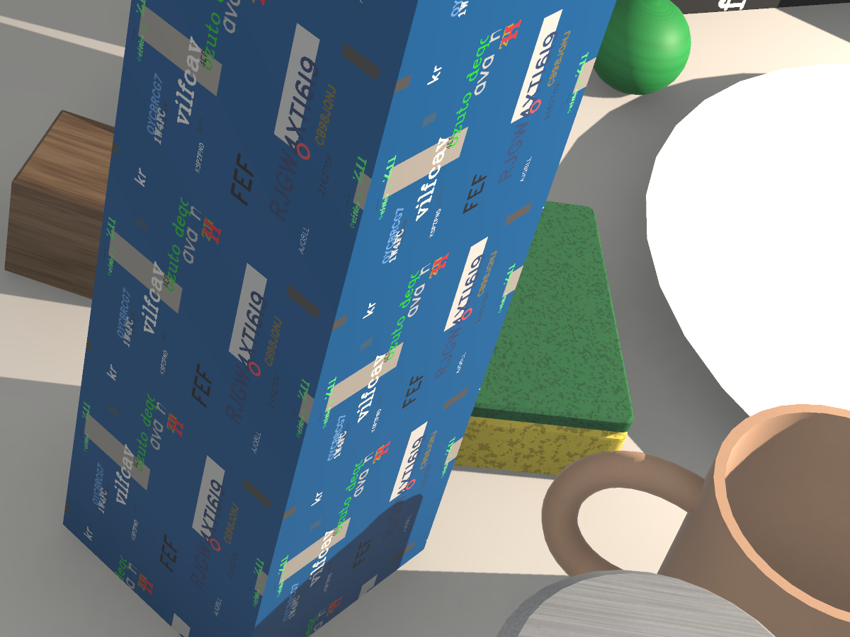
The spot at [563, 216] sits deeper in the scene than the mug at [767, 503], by 0.089 m.
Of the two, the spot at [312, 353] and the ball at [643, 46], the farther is the ball at [643, 46].
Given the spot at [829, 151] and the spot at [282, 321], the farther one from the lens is the spot at [829, 151].
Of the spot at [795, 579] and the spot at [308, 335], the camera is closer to the spot at [308, 335].
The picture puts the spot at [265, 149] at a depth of 0.371 m.
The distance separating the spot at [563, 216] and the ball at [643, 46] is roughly 0.113 m.
